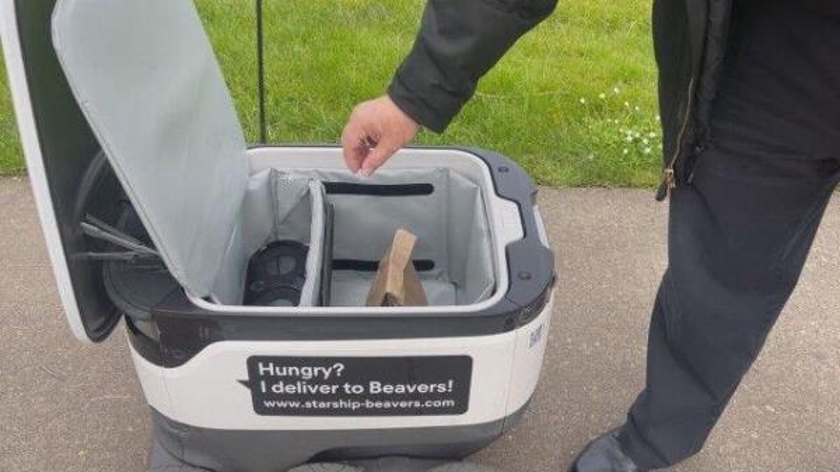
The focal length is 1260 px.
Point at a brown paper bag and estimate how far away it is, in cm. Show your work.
Position in the image: (398, 276)
Edge pixels: (394, 306), (405, 230)
Span in pixels = sqrt((405 - 394)^2 + (306 - 230)^2) = 77 px
Actual span: about 12.1 cm
Depth = focal length * actual span / span in pixels = 1260 * 12.1 / 77 = 198.0 cm
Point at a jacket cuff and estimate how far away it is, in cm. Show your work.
Position in the image: (420, 107)
Edge pixels: (388, 87), (448, 123)
Span in pixels = sqrt((448 - 388)^2 + (123 - 87)^2) = 70 px
Actual span: about 9.2 cm
Depth = focal length * actual span / span in pixels = 1260 * 9.2 / 70 = 165.6 cm
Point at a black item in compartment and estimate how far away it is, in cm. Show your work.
Position in the image: (276, 275)
Edge pixels: (256, 304), (298, 243)
Span in pixels = sqrt((298 - 256)^2 + (304 - 243)^2) = 74 px
Actual span: about 12.3 cm
Depth = focal length * actual span / span in pixels = 1260 * 12.3 / 74 = 209.4 cm
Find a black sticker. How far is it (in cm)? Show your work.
Position in the image: (359, 387)
Edge pixels: (244, 384), (468, 384)
Span in pixels = 468 - 244 = 224 px
Actual span: about 31.8 cm
Depth = focal length * actual span / span in pixels = 1260 * 31.8 / 224 = 178.9 cm
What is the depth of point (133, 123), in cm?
164.9
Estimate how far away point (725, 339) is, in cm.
186.9
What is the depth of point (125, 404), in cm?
221.4
